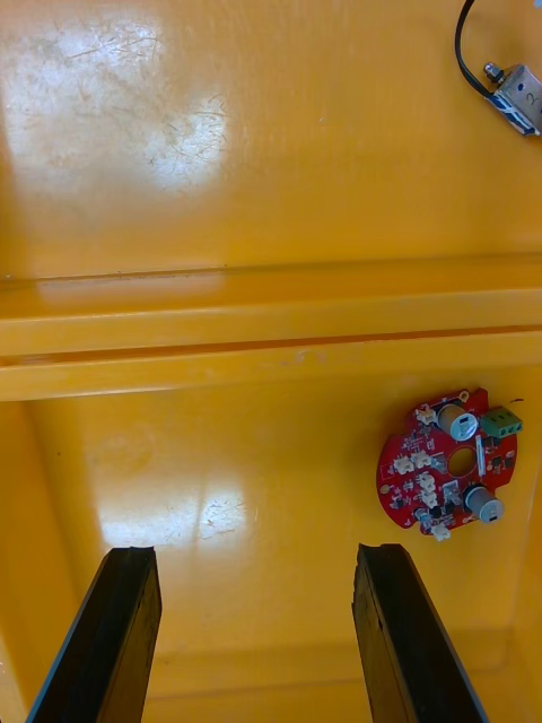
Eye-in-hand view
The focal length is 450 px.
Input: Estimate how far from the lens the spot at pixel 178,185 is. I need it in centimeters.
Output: 21.5 cm.
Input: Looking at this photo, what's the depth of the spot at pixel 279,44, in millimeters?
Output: 197 mm.
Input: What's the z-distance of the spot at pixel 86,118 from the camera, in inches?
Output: 8.0 in.
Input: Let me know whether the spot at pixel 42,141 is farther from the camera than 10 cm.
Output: Yes.
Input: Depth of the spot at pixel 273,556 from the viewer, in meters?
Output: 0.285 m.
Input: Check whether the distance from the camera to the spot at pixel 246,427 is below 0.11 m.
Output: No.
